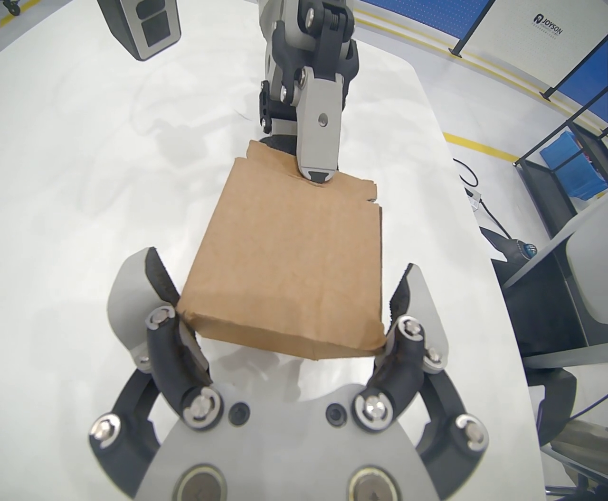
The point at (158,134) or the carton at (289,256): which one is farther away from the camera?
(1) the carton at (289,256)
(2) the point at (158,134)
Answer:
2
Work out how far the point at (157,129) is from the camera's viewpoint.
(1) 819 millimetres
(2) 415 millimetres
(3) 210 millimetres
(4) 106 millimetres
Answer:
3
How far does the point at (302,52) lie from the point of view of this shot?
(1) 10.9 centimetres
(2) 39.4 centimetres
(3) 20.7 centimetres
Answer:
1
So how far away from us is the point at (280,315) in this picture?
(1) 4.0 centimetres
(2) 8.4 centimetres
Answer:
2
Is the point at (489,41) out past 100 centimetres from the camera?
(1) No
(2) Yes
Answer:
2
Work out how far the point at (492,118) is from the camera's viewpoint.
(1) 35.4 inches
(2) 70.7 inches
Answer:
2
